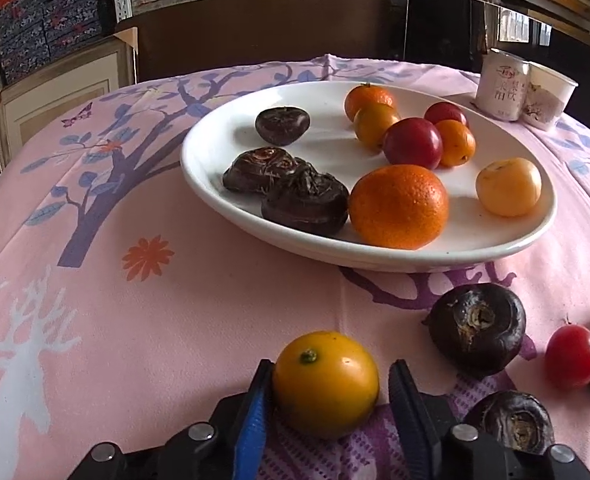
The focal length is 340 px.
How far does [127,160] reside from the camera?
0.273 m

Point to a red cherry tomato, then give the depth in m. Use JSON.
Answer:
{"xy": [571, 356], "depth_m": 0.100}

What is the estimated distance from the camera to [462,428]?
67mm

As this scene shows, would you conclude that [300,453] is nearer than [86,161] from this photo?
Yes

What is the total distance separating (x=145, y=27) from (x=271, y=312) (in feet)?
3.731

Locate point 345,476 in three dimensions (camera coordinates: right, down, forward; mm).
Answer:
(16, 83, 95)

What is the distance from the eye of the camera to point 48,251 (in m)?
0.188

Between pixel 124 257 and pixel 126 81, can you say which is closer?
pixel 124 257

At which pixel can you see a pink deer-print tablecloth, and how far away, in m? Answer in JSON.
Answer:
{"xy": [130, 363], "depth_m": 0.130}

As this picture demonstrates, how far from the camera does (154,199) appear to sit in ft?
0.722

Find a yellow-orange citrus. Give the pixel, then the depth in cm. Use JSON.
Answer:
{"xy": [325, 382], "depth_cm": 9.3}

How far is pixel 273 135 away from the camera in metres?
0.247

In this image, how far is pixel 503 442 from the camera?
78 millimetres

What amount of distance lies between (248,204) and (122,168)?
0.154 m

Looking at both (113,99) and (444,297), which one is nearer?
(444,297)

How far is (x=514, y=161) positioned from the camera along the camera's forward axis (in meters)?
0.167

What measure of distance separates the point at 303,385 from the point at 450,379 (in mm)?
69

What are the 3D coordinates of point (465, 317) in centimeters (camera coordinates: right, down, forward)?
(7.0, 3.0, 12.1)

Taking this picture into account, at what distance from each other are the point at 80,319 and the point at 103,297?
0.059 ft

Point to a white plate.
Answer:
(227, 202)

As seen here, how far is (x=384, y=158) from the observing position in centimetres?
24.1
